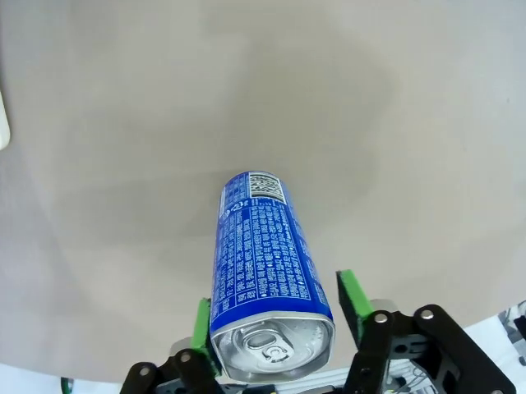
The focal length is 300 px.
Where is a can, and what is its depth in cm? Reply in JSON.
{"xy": [271, 316], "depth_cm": 9.7}
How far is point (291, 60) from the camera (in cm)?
18.0
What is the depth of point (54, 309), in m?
0.280
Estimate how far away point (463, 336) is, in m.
0.081
